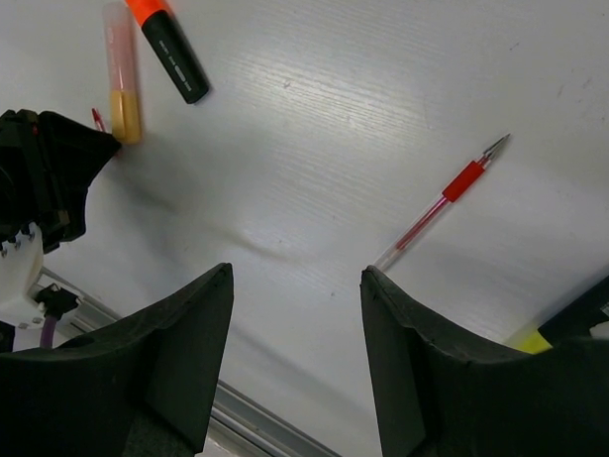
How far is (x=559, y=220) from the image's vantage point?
0.240 meters

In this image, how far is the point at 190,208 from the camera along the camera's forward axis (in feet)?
1.153

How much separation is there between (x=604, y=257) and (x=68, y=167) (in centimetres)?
37.6

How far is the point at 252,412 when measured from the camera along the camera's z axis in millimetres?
373

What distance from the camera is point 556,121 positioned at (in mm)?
231

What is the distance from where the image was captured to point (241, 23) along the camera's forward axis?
29.8 cm

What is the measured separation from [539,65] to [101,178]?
15.06 inches

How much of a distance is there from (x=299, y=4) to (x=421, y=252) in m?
0.199

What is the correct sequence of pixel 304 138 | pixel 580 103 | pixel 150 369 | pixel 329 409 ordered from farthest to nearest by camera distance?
pixel 329 409, pixel 304 138, pixel 580 103, pixel 150 369

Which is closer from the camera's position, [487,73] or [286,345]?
[487,73]

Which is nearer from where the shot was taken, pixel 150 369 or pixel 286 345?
pixel 150 369

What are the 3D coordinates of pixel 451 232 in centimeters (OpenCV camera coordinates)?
(10.2, 0.3, 26.7)

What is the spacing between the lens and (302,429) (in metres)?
0.351

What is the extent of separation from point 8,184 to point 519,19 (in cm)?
34.4

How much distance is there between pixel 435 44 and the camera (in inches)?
9.78

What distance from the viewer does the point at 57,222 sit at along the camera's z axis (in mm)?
270

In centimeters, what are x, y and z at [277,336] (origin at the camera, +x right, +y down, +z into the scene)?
(-2.3, 9.4, 34.1)

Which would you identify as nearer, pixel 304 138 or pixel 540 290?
pixel 540 290

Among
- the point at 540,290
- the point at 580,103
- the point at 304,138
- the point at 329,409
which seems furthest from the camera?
the point at 329,409

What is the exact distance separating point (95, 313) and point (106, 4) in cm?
31.8

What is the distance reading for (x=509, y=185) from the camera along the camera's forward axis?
247mm

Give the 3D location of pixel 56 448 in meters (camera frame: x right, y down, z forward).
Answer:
(-0.034, 0.030, 0.054)

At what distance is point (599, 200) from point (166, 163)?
329mm
